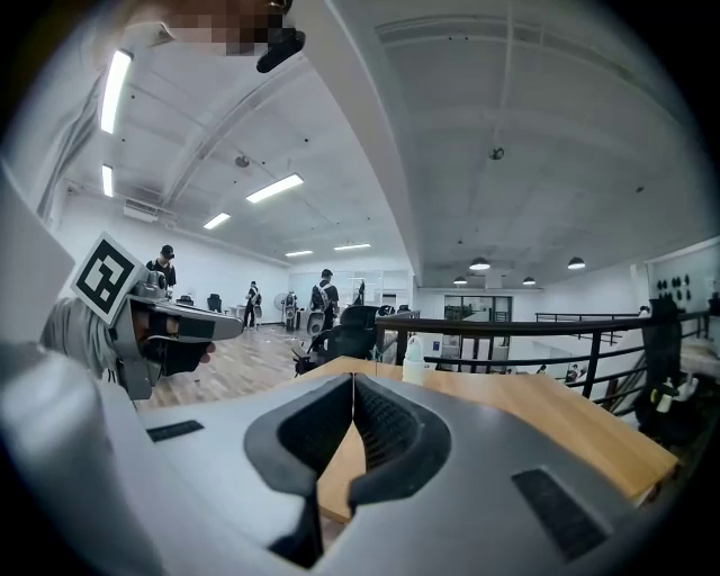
- the point at (496, 235) depth (from camera) (m): 4.1
- range to the point at (218, 278) (m): 4.3
- distance from camera to the point at (361, 338) (m): 1.2
- depth to the point at (332, 234) (m): 5.6
- the point at (361, 338)–the point at (332, 234) distance (m): 5.0
- the point at (344, 207) depth estimate (m): 4.1
- the point at (257, 227) distance from viewpoint (m): 4.9
- depth of the point at (297, 230) (m): 5.2
